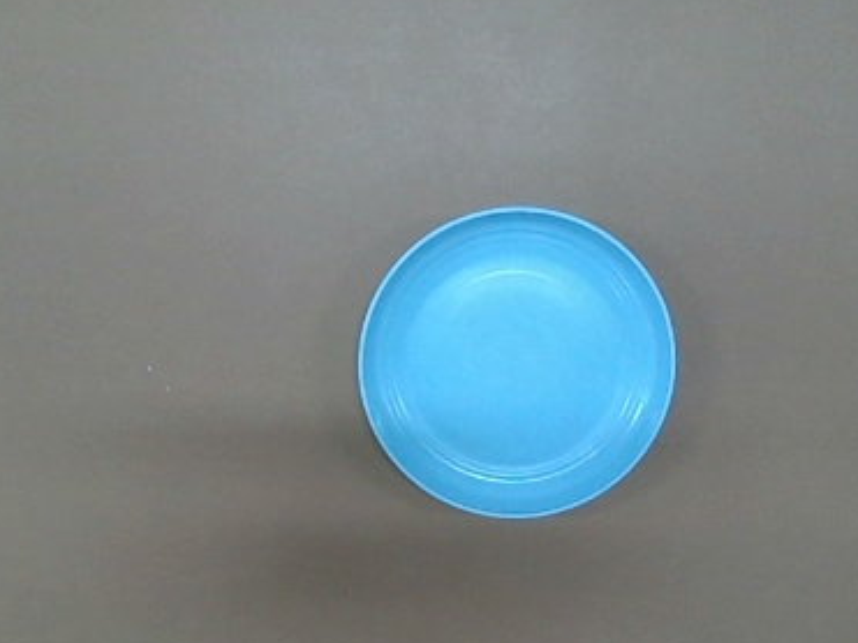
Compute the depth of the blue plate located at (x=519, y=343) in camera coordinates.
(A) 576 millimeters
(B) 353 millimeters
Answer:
A
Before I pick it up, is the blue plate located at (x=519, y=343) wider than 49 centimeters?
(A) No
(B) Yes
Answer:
A
